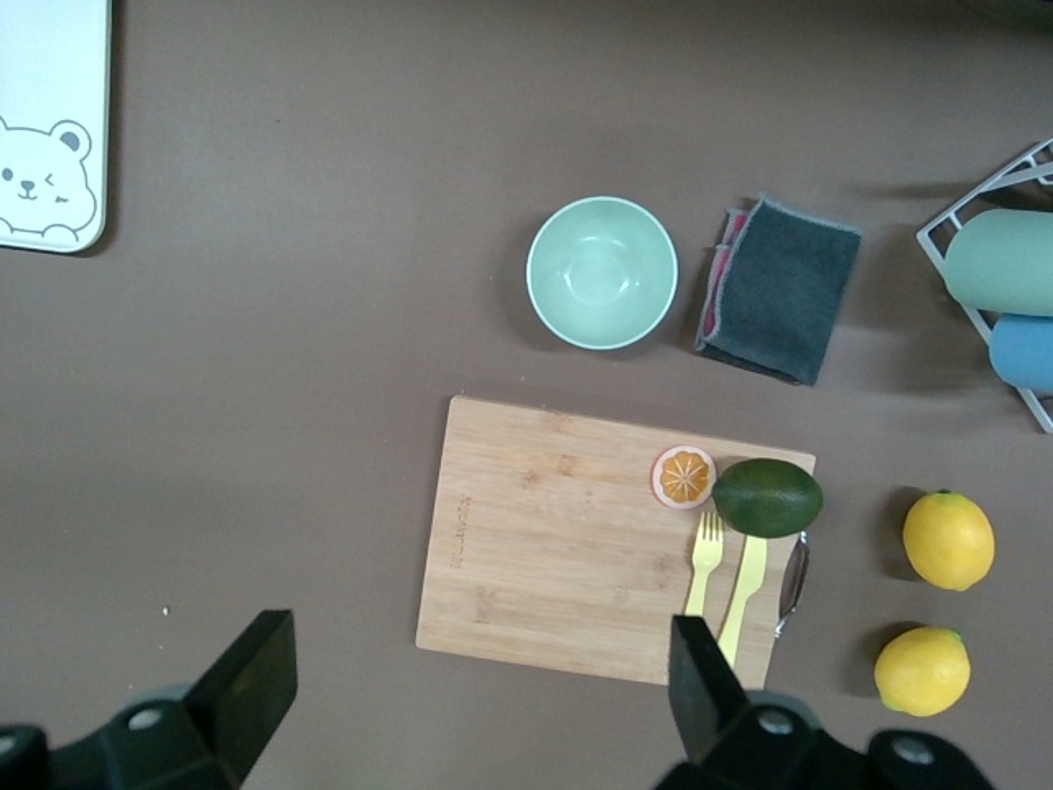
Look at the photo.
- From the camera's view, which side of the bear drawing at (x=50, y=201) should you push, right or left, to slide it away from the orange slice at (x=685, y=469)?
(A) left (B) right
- (B) right
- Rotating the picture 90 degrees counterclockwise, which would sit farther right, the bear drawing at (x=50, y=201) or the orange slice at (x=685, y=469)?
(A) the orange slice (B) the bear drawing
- (A) the orange slice
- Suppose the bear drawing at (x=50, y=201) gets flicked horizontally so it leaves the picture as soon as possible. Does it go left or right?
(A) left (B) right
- (A) left
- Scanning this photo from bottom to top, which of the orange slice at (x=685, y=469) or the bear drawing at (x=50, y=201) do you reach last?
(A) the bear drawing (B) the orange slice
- (A) the bear drawing
